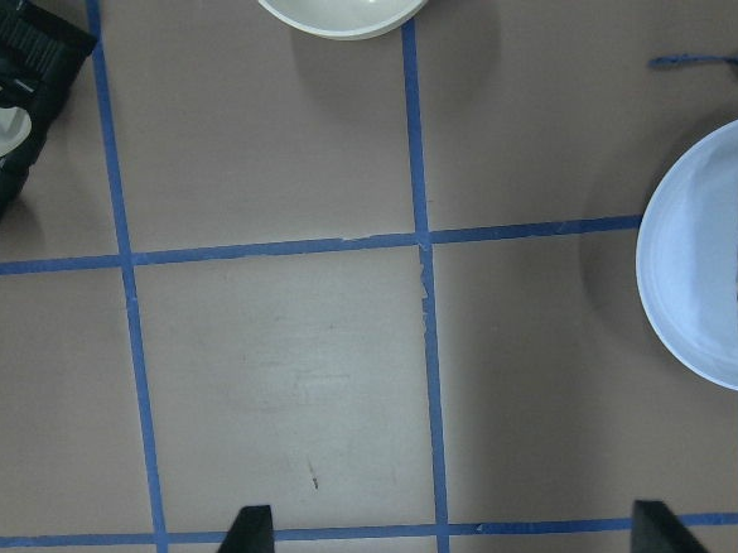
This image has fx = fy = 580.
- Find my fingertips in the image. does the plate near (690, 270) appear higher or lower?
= higher
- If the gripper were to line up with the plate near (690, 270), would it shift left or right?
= right
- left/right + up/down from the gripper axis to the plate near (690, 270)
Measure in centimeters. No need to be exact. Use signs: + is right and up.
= 20, 5
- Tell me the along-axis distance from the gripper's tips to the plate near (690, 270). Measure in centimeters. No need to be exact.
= 28
